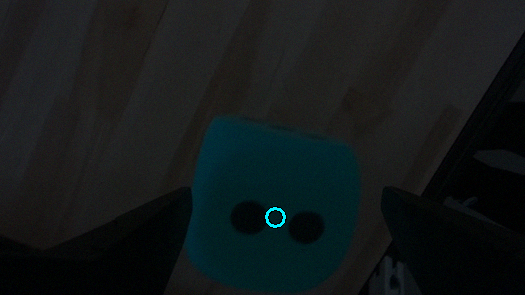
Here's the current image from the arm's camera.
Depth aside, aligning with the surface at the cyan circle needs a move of 0.6 cm to the left and 0.8 cm down.
